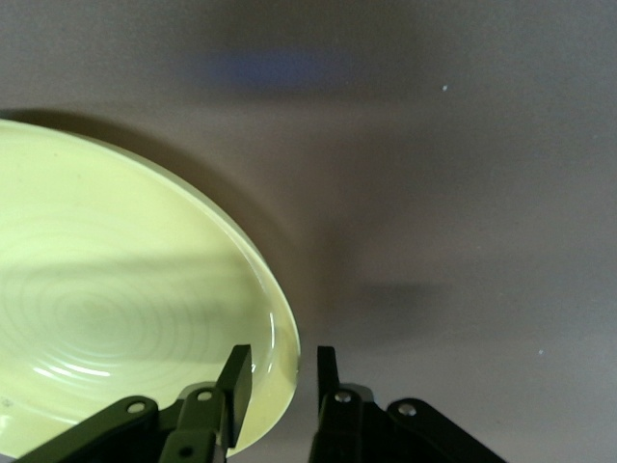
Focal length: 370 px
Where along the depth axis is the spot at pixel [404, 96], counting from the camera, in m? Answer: I'd say 0.117 metres.
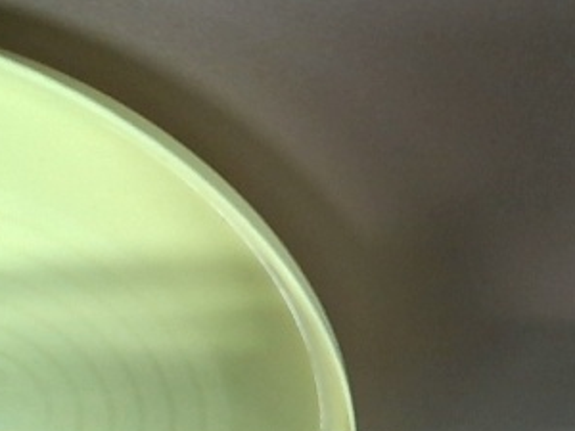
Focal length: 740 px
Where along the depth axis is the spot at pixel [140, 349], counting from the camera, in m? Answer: I'd say 0.167 metres.
